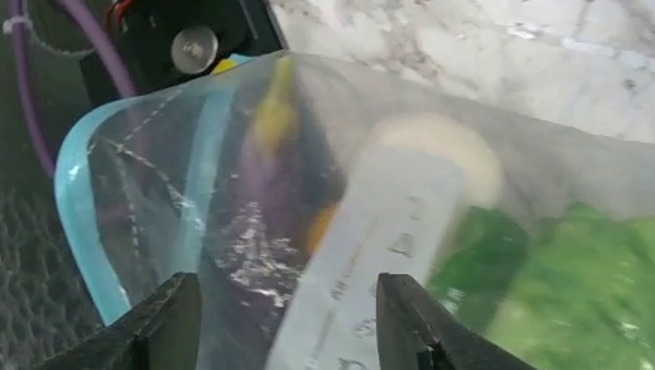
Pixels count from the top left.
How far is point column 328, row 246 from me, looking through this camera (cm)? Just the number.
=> 22.9
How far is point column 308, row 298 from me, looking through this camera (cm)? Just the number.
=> 22.4
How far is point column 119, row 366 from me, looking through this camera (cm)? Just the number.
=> 8.9
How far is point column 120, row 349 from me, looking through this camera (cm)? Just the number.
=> 9.4
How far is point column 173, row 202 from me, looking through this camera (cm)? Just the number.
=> 24.1
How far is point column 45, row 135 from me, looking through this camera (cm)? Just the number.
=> 41.2
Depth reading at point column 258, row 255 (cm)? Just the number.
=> 23.8
